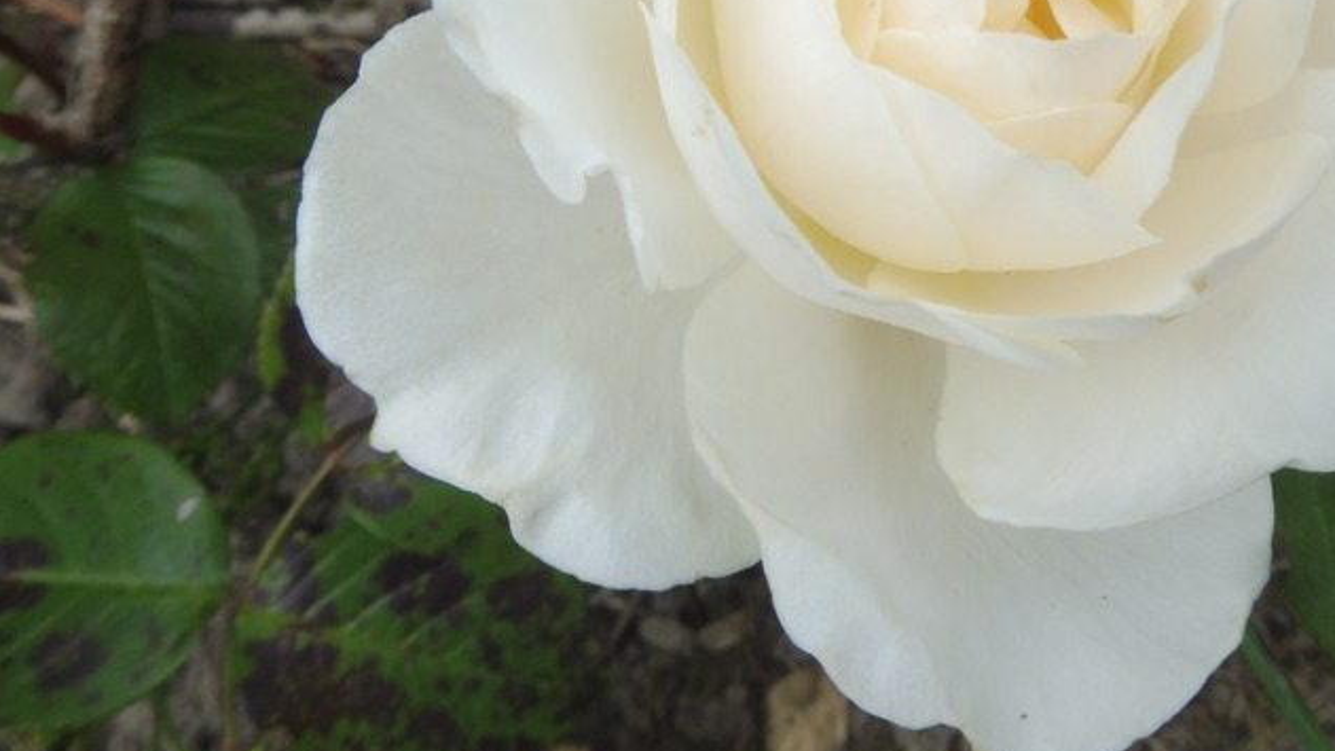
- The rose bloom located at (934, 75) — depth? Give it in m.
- 0.123 m
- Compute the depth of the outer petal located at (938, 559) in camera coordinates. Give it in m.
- 0.131 m
